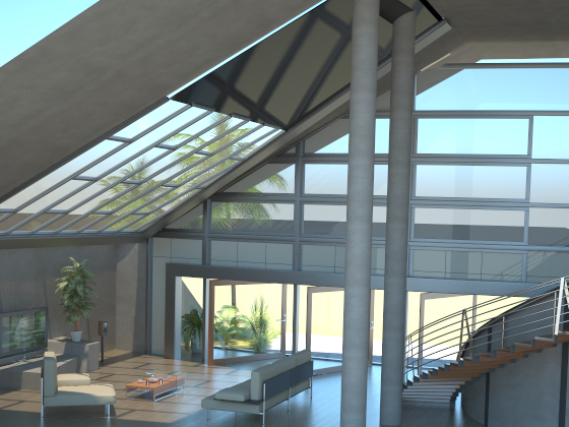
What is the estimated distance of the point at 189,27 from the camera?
11977 mm

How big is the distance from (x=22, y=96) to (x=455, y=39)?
9.33m

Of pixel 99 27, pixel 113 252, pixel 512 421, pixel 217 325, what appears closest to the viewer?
pixel 99 27

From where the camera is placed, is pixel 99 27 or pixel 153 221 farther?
pixel 153 221

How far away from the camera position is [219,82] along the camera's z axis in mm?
14269

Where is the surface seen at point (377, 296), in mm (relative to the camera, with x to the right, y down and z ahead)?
(4067, 3618, 39123)

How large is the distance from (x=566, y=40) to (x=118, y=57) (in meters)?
9.85

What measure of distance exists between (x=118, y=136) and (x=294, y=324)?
23.5 feet

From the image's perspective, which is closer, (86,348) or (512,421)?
(512,421)

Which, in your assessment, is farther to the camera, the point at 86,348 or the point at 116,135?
the point at 86,348

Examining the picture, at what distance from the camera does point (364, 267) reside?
12.9 meters

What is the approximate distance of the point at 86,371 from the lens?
63.7ft

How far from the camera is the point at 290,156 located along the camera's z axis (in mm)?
20116

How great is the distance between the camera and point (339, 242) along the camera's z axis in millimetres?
19578

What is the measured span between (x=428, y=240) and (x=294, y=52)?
20.1ft

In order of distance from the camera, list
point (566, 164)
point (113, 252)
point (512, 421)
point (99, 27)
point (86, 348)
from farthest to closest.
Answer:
point (113, 252) → point (86, 348) → point (566, 164) → point (512, 421) → point (99, 27)

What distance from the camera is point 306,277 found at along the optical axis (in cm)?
1965

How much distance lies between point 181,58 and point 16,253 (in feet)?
26.5

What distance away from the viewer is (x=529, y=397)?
1407cm

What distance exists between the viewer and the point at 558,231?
59.4 feet

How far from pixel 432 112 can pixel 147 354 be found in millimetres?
9076

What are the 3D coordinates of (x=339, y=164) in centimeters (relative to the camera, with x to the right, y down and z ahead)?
(121, -106, 1965)

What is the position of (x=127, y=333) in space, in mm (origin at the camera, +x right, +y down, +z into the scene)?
(-3900, 3003, 22531)
